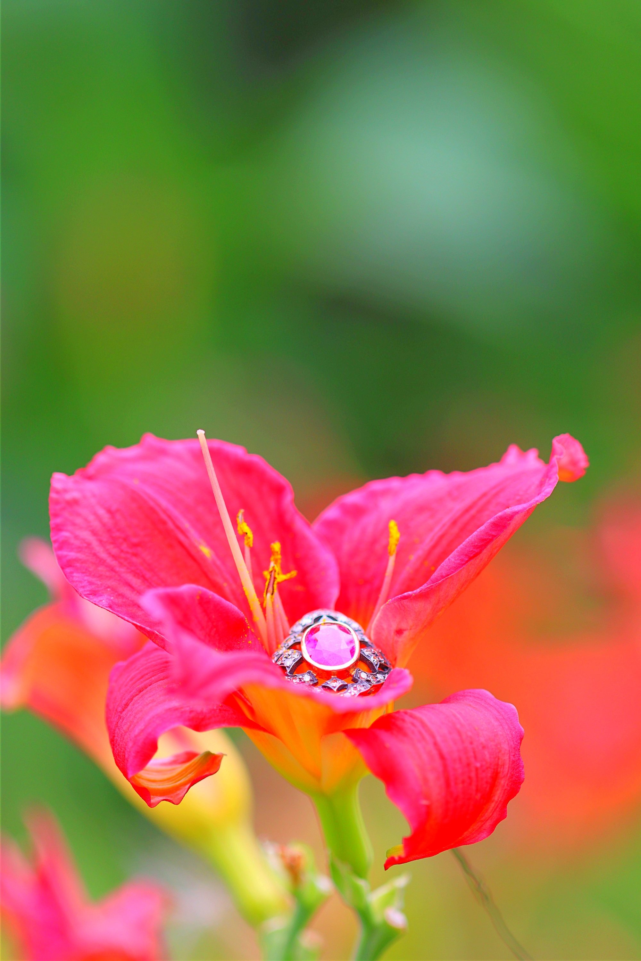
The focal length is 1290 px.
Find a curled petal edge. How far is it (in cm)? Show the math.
Pixel: (445, 769)
Endpoints: (385, 867), (495, 698)
Apparent span = sqrt((495 - 385)^2 + (867 - 698)^2) = 202 px
Physical span ≈ 3.2 cm
Depth = focal length * physical span / apparent span = 1290 * 3.2 / 202 = 20.4 cm
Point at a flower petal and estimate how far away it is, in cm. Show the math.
Pixel: (231, 701)
Endpoints: (112, 675), (375, 718)
Apparent span = sqrt((375 - 112)^2 + (718 - 675)^2) = 266 px
Physical span ≈ 4.4 cm
Depth = focal length * physical span / apparent span = 1290 * 4.4 / 266 = 21.3 cm
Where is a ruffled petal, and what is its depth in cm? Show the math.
Pixel: (180, 527)
Endpoints: (50, 509), (329, 553)
Apparent span = sqrt((329 - 50)^2 + (553 - 509)^2) = 282 px
Physical span ≈ 5.4 cm
Depth = focal length * physical span / apparent span = 1290 * 5.4 / 282 = 24.7 cm
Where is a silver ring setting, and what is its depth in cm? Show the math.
Pixel: (331, 655)
Endpoints: (285, 639), (387, 674)
Apparent span = sqrt((387 - 285)^2 + (674 - 639)^2) = 108 px
Physical span ≈ 1.9 cm
Depth = focal length * physical span / apparent span = 1290 * 1.9 / 108 = 22.7 cm
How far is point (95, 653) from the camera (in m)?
0.302
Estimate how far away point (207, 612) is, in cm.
21.9
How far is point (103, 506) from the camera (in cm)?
23.9
